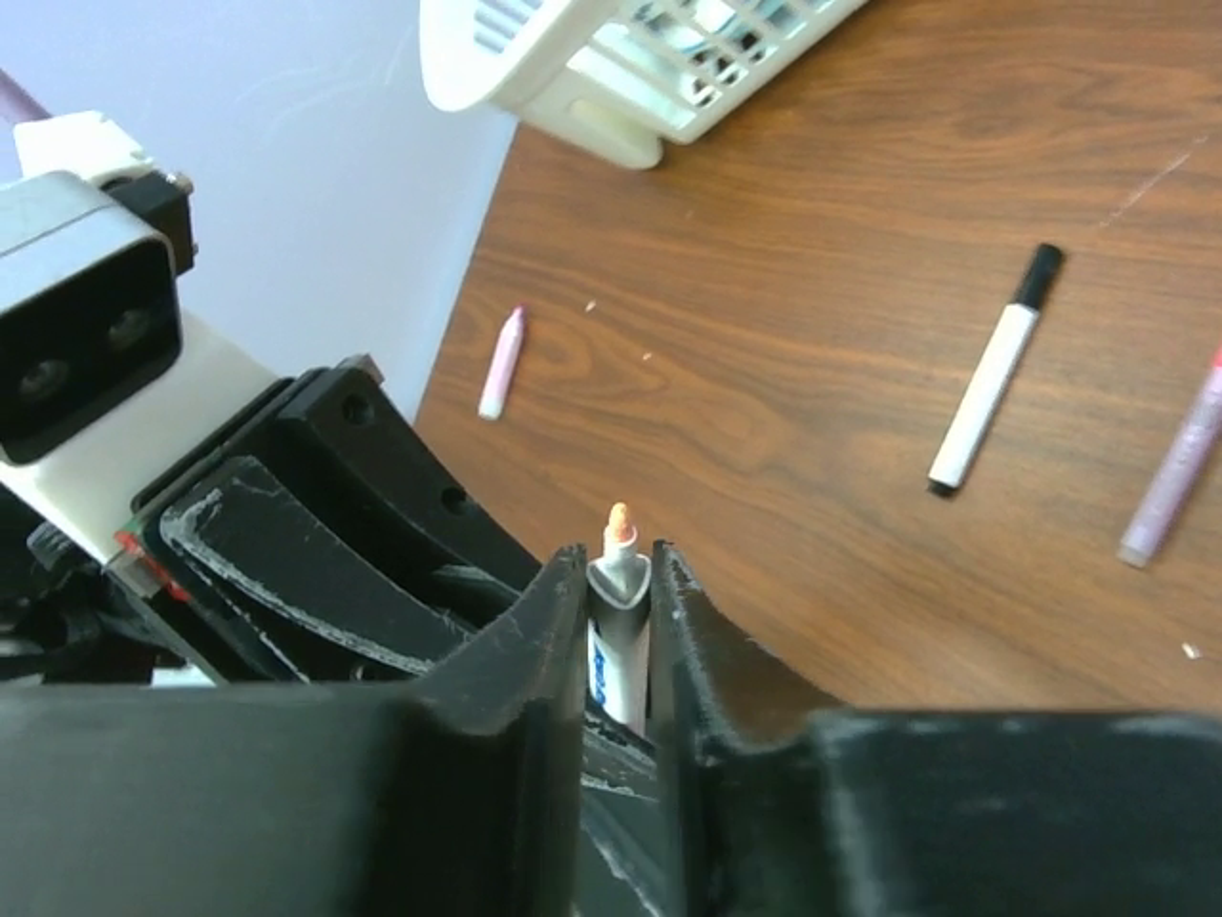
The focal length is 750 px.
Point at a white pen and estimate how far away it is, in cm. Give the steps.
Pixel: (999, 362)
Edge pixels: (937, 494), (1053, 245)
Size in the image = √((1053 - 937)² + (494 - 245)²) = 275 px
Physical size ≈ 12.3 cm
Depth = focal length · physical size / size in the image = 750 · 12.3 / 275 = 33.5 cm
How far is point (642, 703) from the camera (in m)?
0.162
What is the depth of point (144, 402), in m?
0.161
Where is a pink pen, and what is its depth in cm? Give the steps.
Pixel: (516, 325)
Edge pixels: (487, 419), (520, 306)
Size in the image = √((520 - 487)² + (419 - 306)²) = 118 px
Physical size ≈ 10.2 cm
Depth = focal length · physical size / size in the image = 750 · 10.2 / 118 = 64.8 cm
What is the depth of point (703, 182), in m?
0.520
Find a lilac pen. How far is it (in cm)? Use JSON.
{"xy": [1142, 549], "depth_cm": 28.6}
